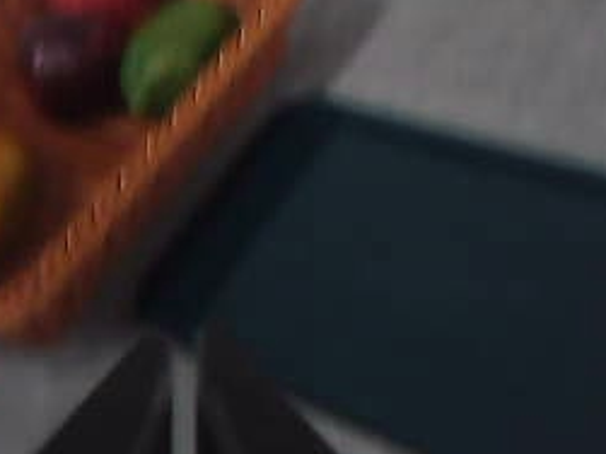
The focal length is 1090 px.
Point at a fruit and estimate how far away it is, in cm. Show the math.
Pixel: (177, 39)
Edges: (126, 99), (213, 1)
Size in pixels = sqrt((213 - 126)**2 + (99 - 1)**2) = 131 px
True size ~ 6.9 cm
Depth = focal length * true size / size in pixels = 1090 * 6.9 / 131 = 57.4 cm
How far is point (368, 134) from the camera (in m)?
0.55
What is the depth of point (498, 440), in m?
0.42
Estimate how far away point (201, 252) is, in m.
0.52
